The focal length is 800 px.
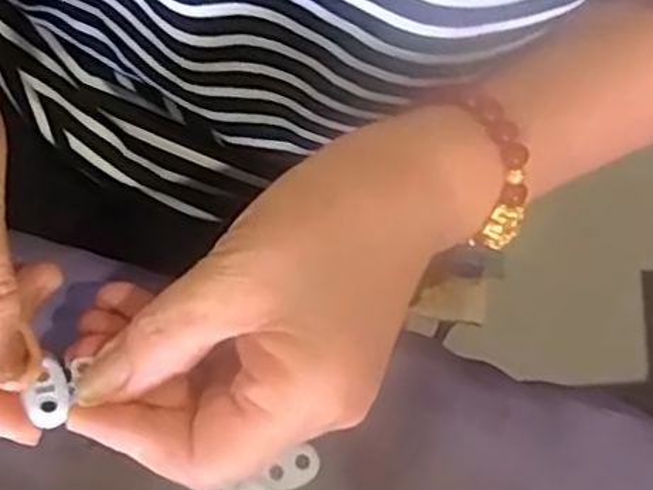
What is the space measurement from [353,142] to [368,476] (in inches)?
4.94

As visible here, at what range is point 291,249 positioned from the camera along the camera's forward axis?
0.23 meters

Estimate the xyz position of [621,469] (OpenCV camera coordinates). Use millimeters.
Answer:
(104, 81, 313)

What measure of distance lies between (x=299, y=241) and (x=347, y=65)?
0.322 feet

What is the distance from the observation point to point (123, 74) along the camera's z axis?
376 millimetres

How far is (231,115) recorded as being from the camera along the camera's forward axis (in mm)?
358

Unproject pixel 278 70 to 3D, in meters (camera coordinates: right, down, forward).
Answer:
(-0.021, -0.070, 0.321)

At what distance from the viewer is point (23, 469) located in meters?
0.29

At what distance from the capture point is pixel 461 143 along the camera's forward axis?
0.27m

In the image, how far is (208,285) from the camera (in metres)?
0.23

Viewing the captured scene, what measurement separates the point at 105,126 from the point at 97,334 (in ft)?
0.55

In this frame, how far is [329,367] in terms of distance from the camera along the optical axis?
0.744 feet

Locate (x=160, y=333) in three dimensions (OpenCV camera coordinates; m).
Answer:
(-0.051, 0.027, 0.236)

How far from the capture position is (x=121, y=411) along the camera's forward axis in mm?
240

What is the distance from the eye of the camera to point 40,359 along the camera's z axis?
0.24 m
